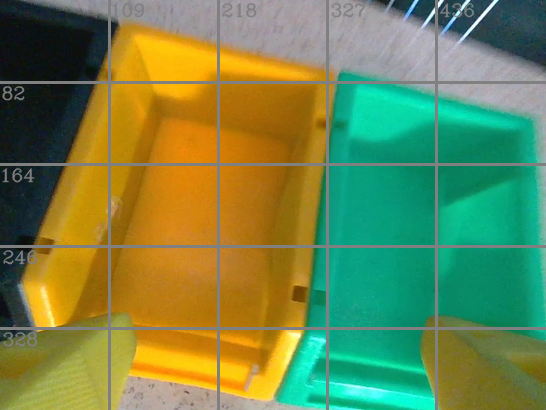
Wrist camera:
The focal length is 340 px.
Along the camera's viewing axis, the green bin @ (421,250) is 247 millimeters out.
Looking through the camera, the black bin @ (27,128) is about 238 millimeters away.
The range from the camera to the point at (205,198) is 239 millimeters.
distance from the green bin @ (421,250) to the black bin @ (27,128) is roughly 295 millimeters
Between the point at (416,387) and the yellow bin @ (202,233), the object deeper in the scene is the yellow bin @ (202,233).
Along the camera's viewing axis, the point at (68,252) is 155 millimeters out.
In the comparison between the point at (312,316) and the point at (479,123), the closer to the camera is the point at (312,316).
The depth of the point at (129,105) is 190 millimeters.
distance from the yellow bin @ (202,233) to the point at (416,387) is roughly 157 millimeters
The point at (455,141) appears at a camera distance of 216 millimeters.
